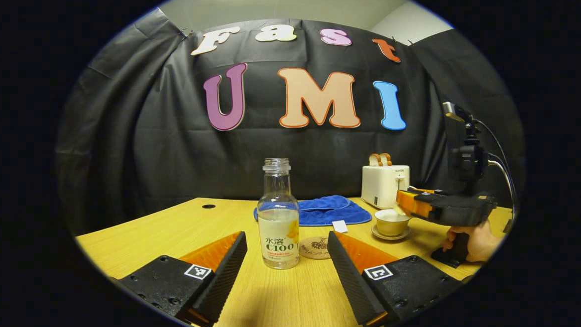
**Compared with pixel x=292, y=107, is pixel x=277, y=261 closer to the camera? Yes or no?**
Yes

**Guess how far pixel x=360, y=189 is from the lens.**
Maybe 64.9 cm.

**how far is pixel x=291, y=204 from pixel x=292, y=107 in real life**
Straight line: 49.2 cm.

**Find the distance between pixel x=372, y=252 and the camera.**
Estimated at 9.3 cm.

